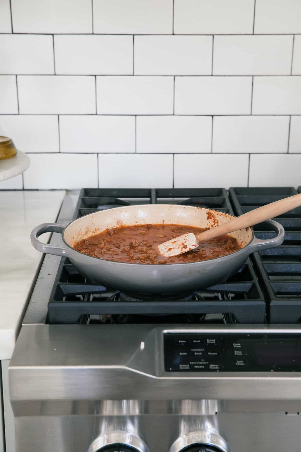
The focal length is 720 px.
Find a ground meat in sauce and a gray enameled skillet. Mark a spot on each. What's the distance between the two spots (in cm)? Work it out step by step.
Ground meat in sauce: at (148, 244), depth ~ 117.9 cm
Gray enameled skillet: at (146, 271), depth ~ 101.3 cm
Offset in the image plane ~ 3.4 cm
Depth offset = 117.9 - 101.3 = 16.6 cm
Straight-line distance = sqrt(offset in the image plane**2 + depth offset**2) = sqrt(3.4**2 + 16.6**2) = 16.9 cm
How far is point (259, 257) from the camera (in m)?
1.189
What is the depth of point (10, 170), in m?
1.324
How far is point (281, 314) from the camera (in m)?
1.041
